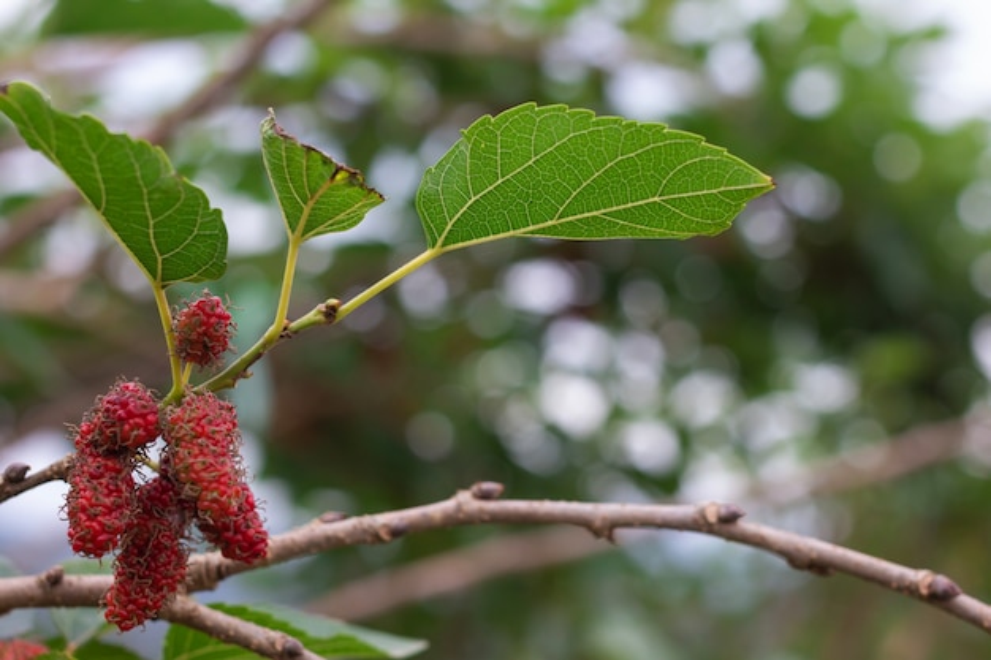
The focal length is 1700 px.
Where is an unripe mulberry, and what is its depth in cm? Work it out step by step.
Location: (149, 556)
Edges: (129, 629), (170, 478)
Size in pixels = √((170 - 129)² + (629 - 478)²) = 156 px
Real size ≈ 2.6 cm
Distance = focal length · real size / size in pixels = 1700 · 2.6 / 156 = 28.3 cm
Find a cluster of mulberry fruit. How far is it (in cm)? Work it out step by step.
Location: (173, 488)
Edges: (129, 627), (208, 295)
Size in pixels = √((208 - 129)² + (627 - 295)²) = 341 px
Real size ≈ 5.7 cm
Distance = focal length · real size / size in pixels = 1700 · 5.7 / 341 = 28.4 cm
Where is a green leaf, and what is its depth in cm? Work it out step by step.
Location: (581, 179)
Edges: (420, 185), (768, 179)
Size in pixels = √((768 - 420)² + (185 - 179)²) = 348 px
Real size ≈ 6.1 cm
Distance = focal length · real size / size in pixels = 1700 · 6.1 / 348 = 29.8 cm
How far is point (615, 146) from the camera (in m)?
0.290
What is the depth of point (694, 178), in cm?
29.2
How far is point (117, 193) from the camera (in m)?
0.275
